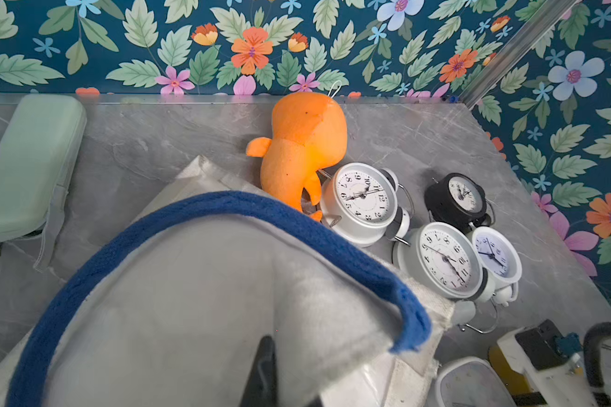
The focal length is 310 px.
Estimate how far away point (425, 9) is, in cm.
55.0
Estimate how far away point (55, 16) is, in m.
0.393
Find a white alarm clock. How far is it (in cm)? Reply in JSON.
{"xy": [361, 208], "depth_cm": 44.5}
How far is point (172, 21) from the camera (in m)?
0.439
